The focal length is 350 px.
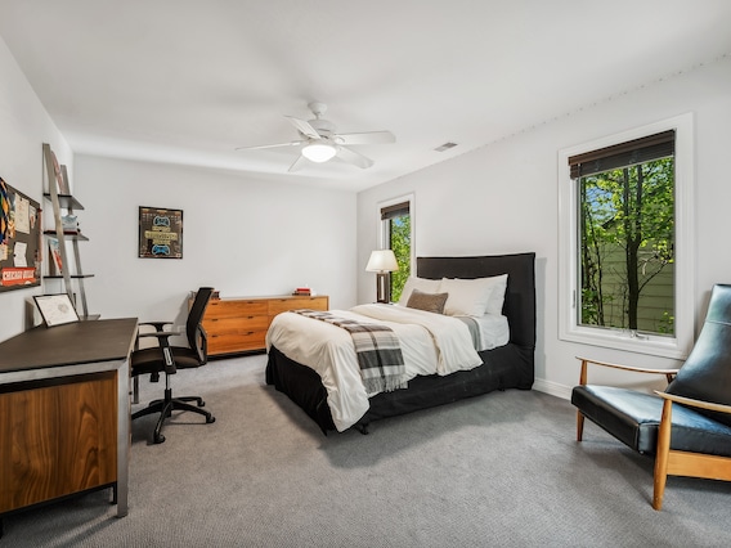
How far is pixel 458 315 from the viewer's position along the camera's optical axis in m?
3.51

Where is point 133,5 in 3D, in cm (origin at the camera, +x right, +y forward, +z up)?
(-127, 186, 146)

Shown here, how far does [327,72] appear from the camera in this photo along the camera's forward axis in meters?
2.53

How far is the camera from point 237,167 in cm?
485

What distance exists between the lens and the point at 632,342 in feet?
9.65

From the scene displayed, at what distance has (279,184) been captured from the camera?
5.69m

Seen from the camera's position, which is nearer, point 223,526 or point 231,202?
point 223,526

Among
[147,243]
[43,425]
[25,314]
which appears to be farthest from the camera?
[147,243]

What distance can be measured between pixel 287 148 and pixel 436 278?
7.85 feet

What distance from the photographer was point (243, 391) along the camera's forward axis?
346 centimetres

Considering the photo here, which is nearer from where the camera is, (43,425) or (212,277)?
(43,425)

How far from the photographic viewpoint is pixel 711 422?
6.59 feet

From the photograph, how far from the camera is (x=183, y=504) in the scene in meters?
1.78

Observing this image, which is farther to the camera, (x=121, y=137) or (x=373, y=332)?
(x=121, y=137)

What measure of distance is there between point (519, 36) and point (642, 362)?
8.47 feet

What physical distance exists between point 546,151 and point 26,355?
4.25 metres

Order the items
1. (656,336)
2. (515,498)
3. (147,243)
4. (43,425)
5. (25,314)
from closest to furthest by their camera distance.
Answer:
(43,425), (515,498), (25,314), (656,336), (147,243)

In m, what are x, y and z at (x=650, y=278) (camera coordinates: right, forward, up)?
(2.38, 3.06, -0.04)

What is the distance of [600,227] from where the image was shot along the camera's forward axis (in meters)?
3.38

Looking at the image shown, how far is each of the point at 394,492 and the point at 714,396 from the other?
1.91m

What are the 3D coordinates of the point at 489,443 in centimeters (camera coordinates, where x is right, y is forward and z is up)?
(87, 253, -120)

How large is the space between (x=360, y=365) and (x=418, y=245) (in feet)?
9.71

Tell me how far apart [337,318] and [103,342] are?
181 cm
